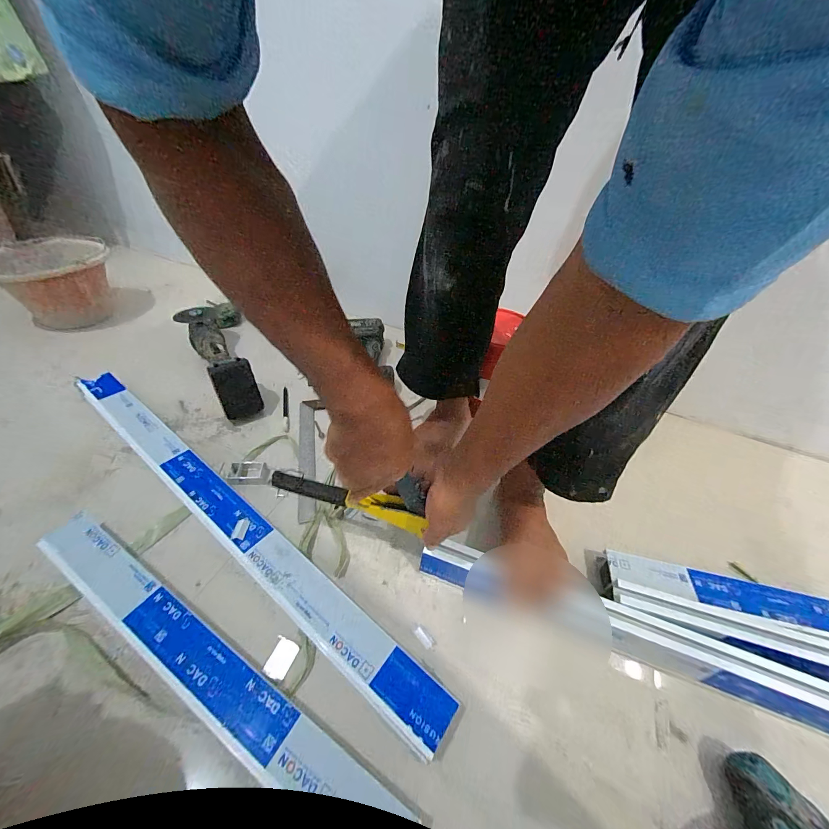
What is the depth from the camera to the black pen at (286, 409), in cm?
77.9
